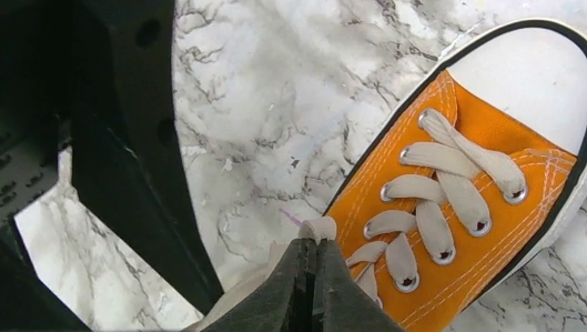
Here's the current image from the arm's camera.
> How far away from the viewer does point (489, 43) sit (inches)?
Looks like 7.4 in.
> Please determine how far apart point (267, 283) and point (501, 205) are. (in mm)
About 104 mm.
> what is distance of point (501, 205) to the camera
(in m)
0.169 m from the camera.
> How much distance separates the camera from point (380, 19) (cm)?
About 26.2 cm from the camera.
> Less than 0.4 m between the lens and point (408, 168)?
Yes.
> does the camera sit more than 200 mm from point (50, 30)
No.
